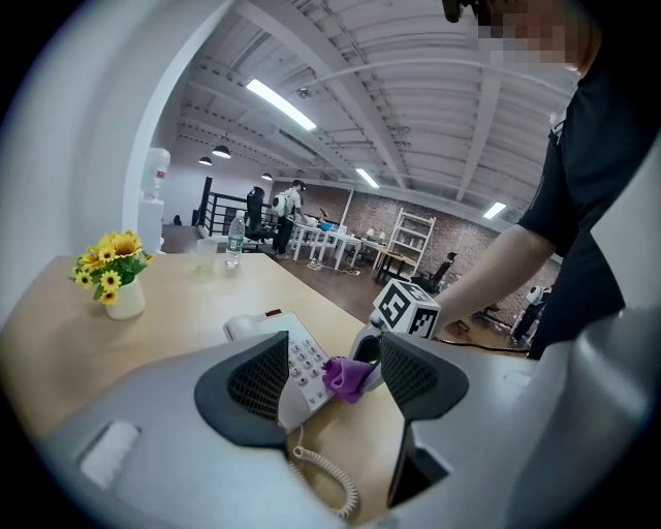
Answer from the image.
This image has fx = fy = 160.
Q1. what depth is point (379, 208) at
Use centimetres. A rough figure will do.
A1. 485 centimetres.

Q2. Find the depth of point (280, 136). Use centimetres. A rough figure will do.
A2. 326 centimetres.

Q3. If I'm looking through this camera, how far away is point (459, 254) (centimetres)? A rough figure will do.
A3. 374 centimetres.

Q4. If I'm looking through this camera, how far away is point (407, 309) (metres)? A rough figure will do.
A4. 0.19 metres.

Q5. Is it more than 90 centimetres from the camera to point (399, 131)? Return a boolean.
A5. True

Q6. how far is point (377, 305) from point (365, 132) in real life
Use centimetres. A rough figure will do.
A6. 355 centimetres.

